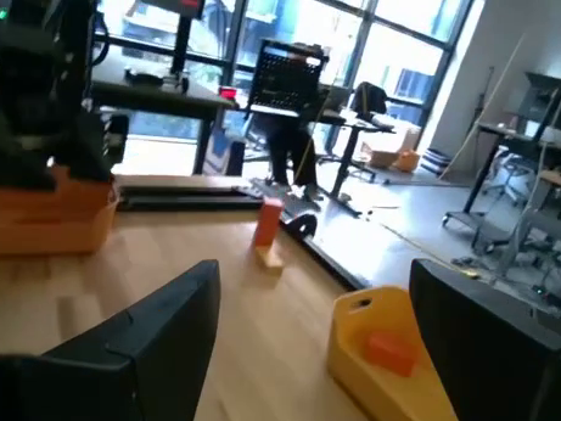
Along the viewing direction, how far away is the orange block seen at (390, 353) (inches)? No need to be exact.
19 inches
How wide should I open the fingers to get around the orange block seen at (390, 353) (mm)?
61 millimeters
